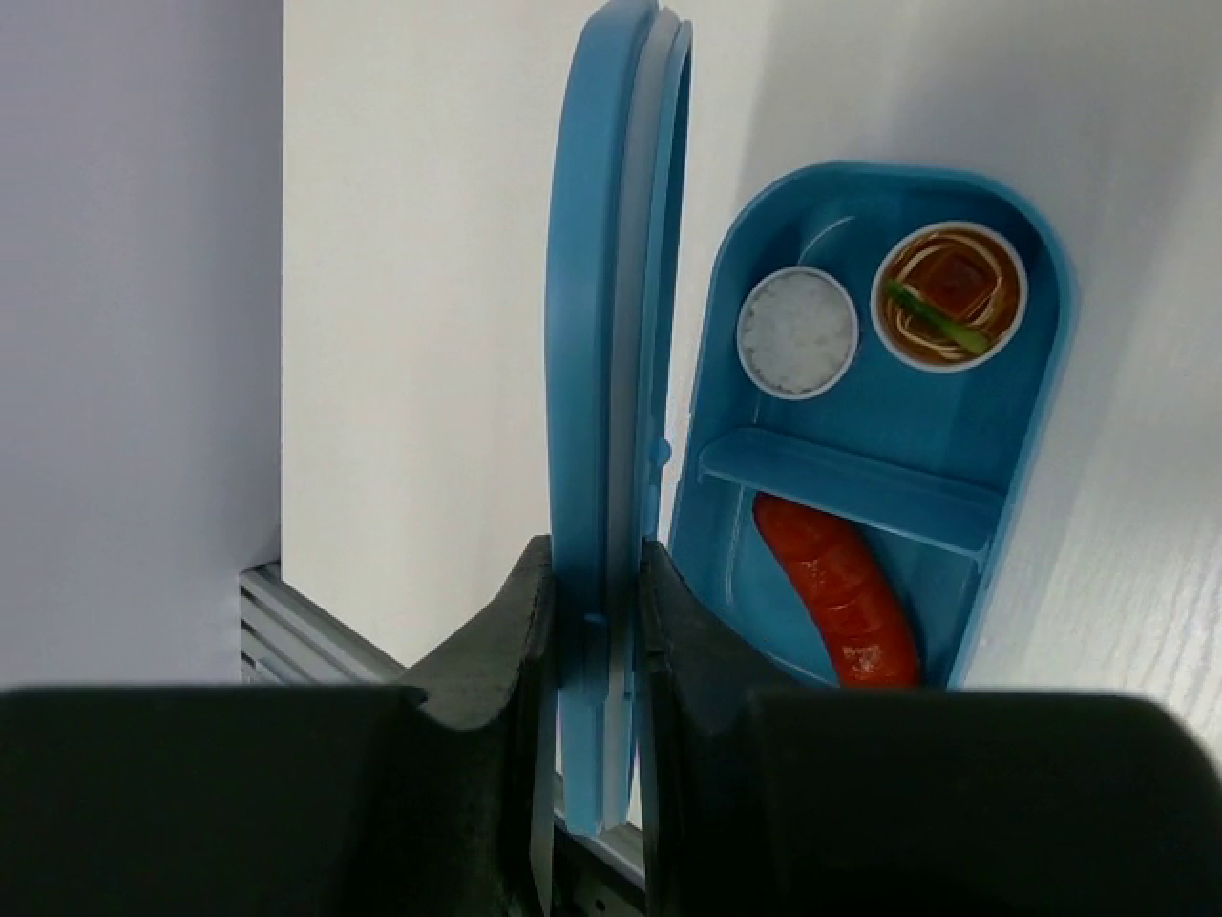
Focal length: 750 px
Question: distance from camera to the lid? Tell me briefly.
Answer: Roughly 9.8 centimeters.

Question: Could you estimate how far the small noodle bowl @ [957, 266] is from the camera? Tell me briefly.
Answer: Maybe 20.7 centimeters.

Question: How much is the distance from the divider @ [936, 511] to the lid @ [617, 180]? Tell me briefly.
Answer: Approximately 17.2 centimeters.

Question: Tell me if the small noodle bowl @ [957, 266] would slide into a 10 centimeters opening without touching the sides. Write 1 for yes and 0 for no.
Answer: 1

